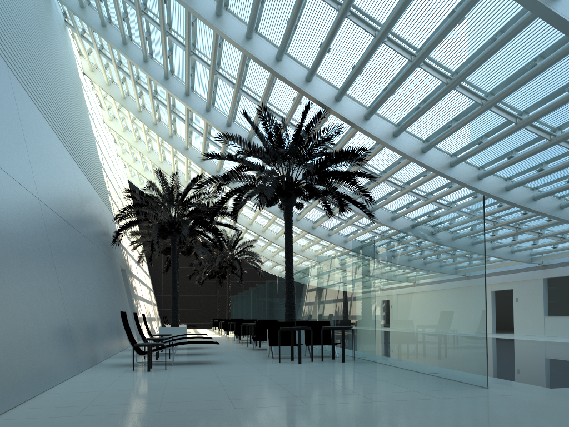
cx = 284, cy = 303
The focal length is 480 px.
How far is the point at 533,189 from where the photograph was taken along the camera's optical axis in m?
14.7

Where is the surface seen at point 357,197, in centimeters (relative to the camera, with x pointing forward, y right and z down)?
(1921, 288, -420)

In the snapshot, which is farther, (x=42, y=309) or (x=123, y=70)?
(x=123, y=70)

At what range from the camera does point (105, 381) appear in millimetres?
7789

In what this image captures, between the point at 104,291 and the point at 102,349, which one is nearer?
the point at 102,349

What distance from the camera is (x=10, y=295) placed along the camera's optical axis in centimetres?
623

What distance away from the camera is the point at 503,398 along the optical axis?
578 cm

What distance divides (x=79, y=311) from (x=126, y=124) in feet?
75.3

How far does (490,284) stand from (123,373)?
22.0m

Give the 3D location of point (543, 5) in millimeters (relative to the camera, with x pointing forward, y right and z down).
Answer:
(7673, 4106, -4715)

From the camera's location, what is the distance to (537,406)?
5.27 metres

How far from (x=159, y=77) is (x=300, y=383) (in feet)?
51.4

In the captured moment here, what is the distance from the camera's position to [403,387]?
675 centimetres

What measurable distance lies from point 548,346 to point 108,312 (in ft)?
45.6

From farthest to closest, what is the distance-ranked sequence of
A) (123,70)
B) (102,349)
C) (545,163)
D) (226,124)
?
(123,70), (226,124), (545,163), (102,349)

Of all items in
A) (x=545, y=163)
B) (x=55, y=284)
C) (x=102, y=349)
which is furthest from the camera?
(x=545, y=163)

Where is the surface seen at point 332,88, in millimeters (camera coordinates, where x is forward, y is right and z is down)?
(13409, 1315, -5964)

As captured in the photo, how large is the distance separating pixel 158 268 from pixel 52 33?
27.3 metres

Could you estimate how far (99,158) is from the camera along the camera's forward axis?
2166cm

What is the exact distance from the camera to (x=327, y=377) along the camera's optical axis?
26.0ft

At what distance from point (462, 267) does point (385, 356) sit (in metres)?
3.23

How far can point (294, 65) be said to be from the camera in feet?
43.3

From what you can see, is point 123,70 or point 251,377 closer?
point 251,377
